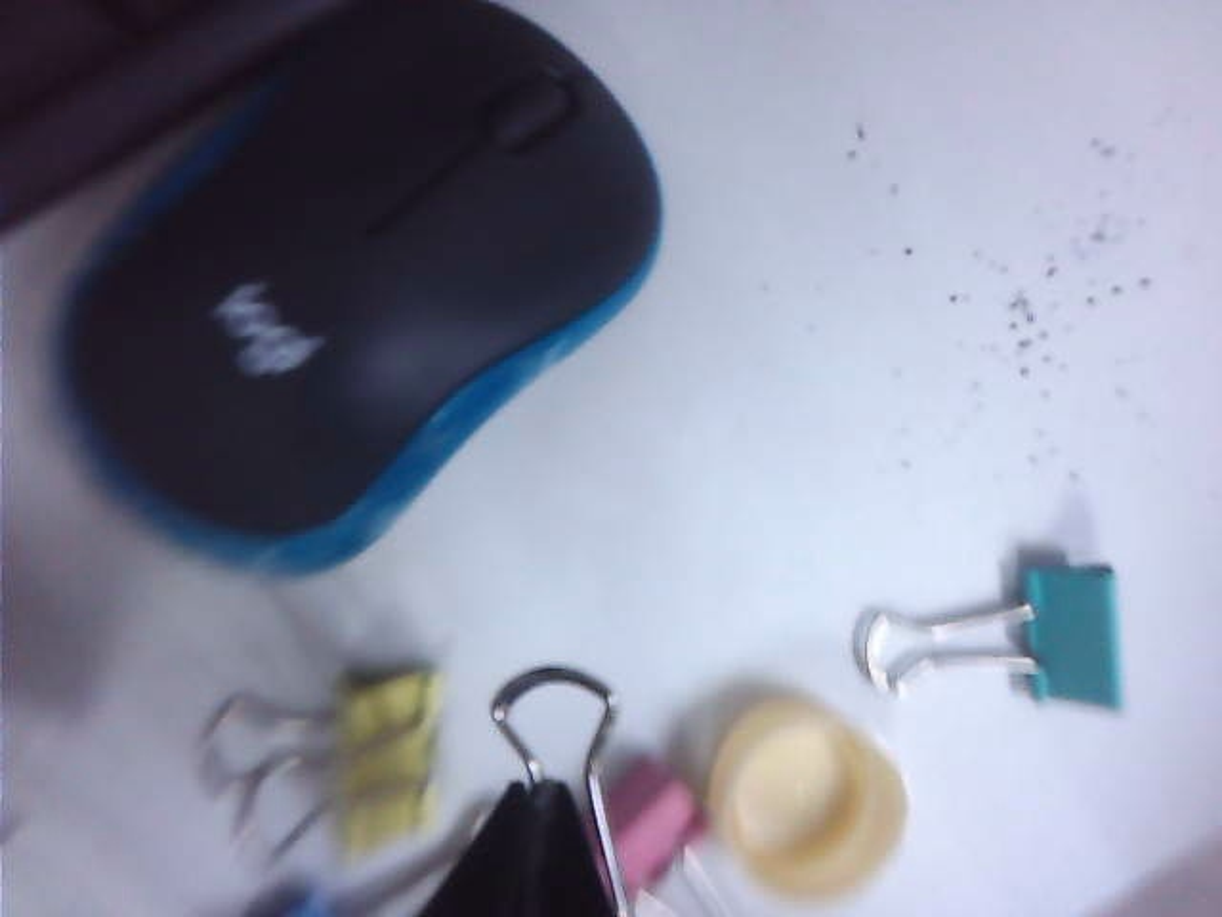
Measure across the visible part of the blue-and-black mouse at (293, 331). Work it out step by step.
Actual size: about 9.1 cm
Edge pixels: (125, 490), (580, 64)
Apparent size = sqrt((580 - 125)^2 + (490 - 64)^2) = 623 px
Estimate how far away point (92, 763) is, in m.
0.135
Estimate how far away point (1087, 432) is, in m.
0.173
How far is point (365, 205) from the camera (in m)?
0.112
